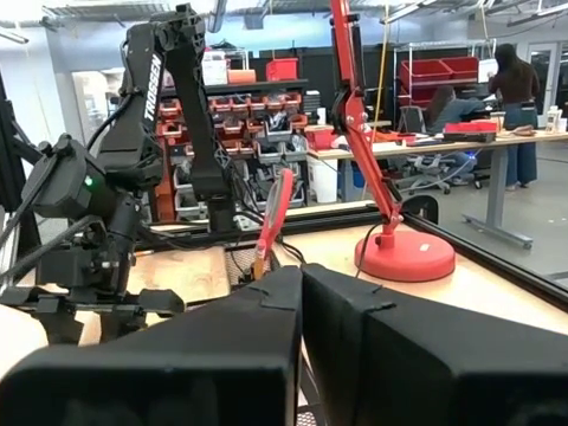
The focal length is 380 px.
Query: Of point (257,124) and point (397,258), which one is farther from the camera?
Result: Point (257,124)
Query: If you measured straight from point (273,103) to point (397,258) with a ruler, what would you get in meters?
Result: 1.79 metres
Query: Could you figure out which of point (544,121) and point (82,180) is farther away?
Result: Point (544,121)
